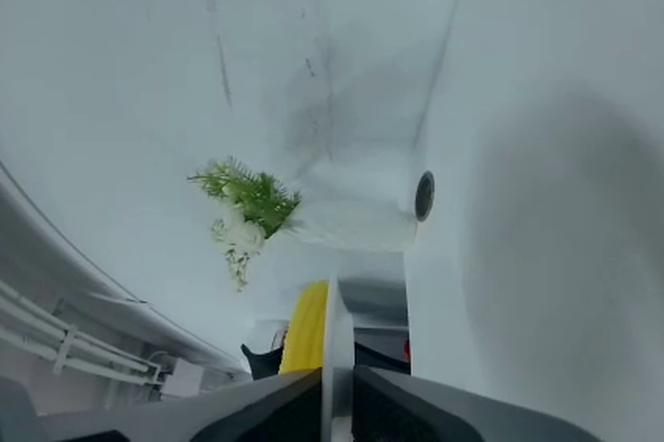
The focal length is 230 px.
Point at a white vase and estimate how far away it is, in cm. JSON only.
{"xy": [325, 222], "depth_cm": 32.8}
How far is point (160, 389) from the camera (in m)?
2.355
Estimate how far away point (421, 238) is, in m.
0.321
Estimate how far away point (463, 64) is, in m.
0.203
